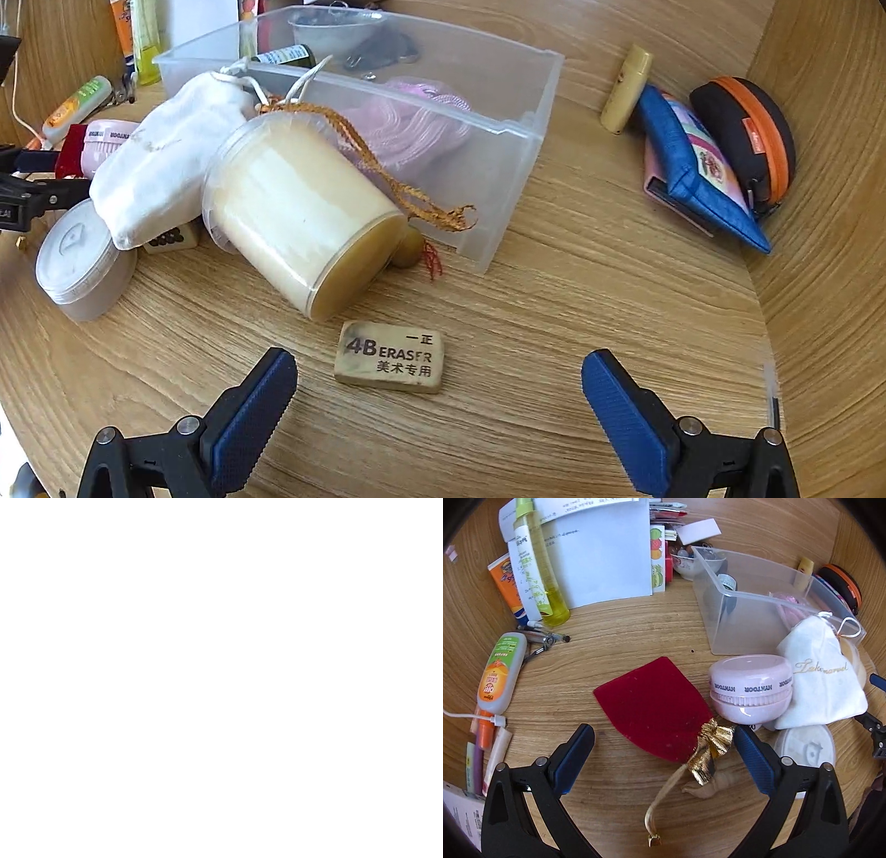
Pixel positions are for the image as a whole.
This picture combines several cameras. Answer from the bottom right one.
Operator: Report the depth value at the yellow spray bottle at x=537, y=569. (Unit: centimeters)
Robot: Approximately 13.0 cm.
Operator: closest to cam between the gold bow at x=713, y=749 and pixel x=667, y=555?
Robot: The gold bow at x=713, y=749.
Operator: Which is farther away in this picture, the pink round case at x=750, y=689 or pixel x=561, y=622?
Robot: Pixel x=561, y=622.
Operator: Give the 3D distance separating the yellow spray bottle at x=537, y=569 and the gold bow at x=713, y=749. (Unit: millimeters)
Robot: Approximately 255 mm.
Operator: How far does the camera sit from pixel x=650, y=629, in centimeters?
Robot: Approximately 19.0 cm.
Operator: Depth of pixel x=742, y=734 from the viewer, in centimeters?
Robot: Approximately 9.4 cm.
